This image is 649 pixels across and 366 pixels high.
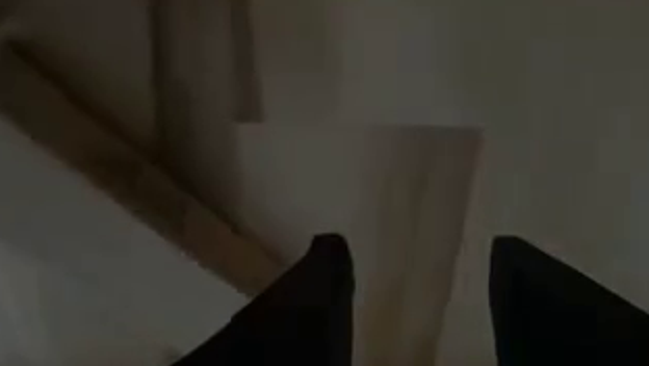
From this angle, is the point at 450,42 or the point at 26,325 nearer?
the point at 450,42

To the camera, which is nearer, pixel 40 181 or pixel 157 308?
pixel 40 181

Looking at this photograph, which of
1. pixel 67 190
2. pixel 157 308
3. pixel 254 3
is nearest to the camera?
pixel 254 3

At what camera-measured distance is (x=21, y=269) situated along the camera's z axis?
0.482 ft

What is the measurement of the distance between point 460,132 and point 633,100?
0.106 feet

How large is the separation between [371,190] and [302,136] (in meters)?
0.019

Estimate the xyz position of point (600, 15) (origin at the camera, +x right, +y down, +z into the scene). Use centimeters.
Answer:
(4.6, -2.8, 10.9)

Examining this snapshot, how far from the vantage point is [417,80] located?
117mm

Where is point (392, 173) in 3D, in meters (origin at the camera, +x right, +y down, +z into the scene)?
(0.013, -0.002, 0.131)

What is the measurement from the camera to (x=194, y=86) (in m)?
0.118

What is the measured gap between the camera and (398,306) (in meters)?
0.157

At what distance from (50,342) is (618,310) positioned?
0.134 metres

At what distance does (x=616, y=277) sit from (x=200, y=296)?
0.093 meters

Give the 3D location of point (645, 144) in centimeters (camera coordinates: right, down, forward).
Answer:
(6.2, -0.7, 12.6)

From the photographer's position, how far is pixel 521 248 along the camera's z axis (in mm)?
99

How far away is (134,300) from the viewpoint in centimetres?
14.7

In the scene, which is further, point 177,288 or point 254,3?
point 177,288

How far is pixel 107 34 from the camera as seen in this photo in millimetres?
112

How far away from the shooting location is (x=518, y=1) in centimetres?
10.7

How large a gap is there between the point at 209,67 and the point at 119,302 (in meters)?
0.060

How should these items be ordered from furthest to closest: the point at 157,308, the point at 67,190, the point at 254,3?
the point at 157,308
the point at 67,190
the point at 254,3

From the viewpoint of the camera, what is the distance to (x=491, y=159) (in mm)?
129
